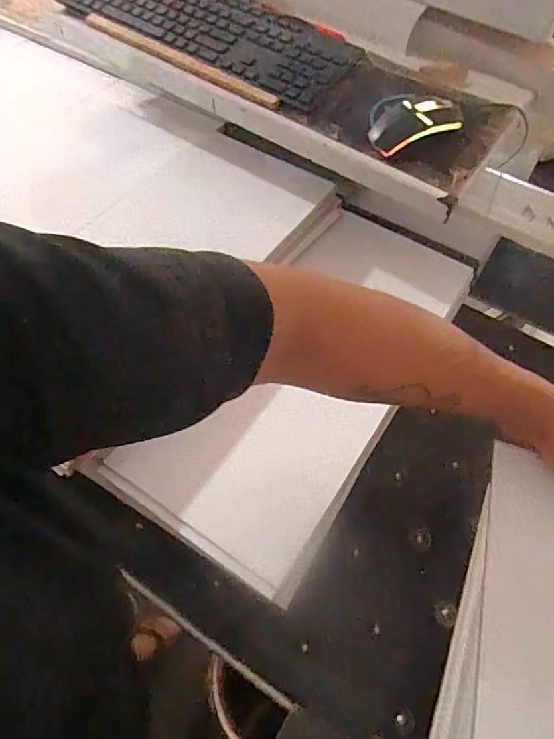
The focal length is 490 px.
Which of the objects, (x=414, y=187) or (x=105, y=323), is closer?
(x=105, y=323)

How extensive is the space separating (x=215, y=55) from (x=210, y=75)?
0.127ft

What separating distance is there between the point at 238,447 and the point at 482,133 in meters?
0.462

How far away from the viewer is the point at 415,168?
556 millimetres

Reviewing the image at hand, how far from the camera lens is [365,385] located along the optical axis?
1.075ft

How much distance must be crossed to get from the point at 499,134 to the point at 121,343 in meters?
0.529

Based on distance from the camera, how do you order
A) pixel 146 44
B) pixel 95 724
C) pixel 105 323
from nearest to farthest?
pixel 105 323 < pixel 95 724 < pixel 146 44

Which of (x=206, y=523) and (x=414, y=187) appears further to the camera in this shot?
(x=414, y=187)

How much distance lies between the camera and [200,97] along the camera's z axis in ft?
1.892

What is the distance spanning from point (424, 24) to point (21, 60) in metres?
0.683

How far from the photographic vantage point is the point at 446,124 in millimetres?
540

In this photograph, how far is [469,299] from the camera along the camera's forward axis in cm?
68.2

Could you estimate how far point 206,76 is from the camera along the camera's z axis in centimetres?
59.6

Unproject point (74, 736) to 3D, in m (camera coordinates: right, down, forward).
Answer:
(-0.159, 0.288, 0.383)

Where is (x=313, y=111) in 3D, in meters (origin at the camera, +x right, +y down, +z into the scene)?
(0.045, -0.312, 0.587)

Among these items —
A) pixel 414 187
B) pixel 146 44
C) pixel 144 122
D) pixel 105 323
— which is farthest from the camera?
pixel 144 122

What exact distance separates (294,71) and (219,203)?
0.189 m

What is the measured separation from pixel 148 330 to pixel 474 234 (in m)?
0.522

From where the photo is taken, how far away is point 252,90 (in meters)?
0.583

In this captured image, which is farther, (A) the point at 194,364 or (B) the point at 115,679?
(B) the point at 115,679

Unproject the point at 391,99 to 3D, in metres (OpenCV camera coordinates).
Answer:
(0.137, -0.322, 0.578)

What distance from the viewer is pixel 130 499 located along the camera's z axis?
1.495 feet

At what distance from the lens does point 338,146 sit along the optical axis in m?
0.556
